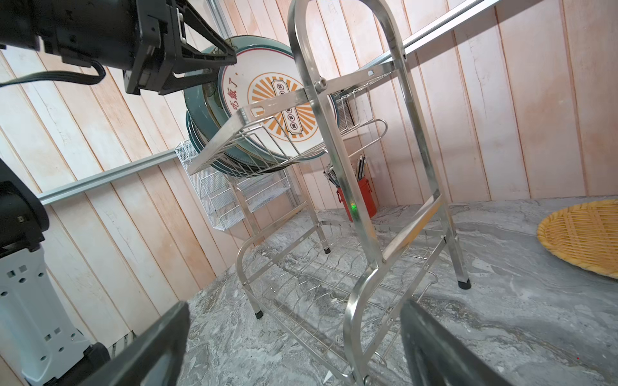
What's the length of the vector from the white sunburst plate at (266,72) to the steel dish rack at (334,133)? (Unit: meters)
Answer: 0.198 metres
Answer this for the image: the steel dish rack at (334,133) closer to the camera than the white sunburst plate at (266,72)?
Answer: Yes
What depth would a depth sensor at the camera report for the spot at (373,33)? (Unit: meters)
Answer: 0.566 metres
